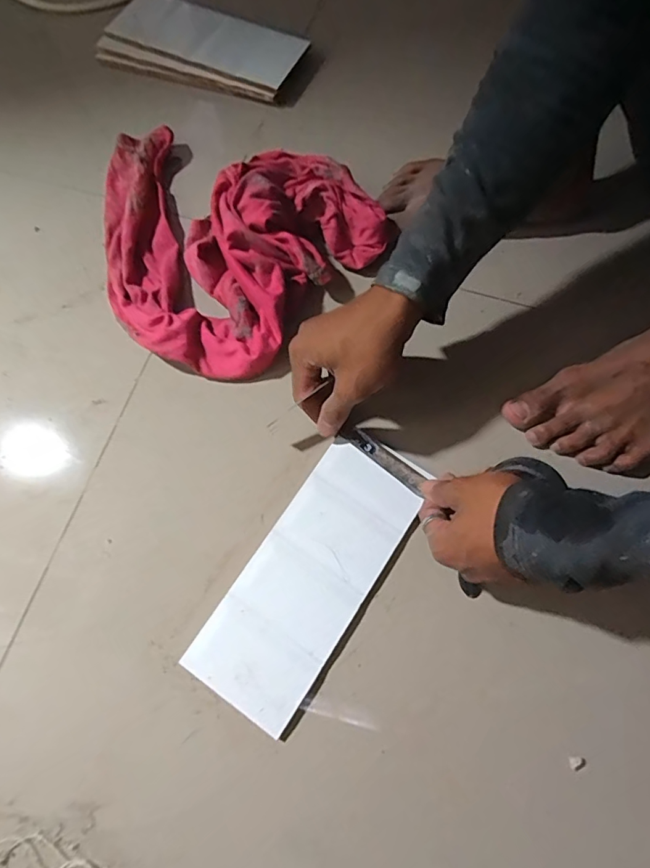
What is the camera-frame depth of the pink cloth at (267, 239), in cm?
49.4
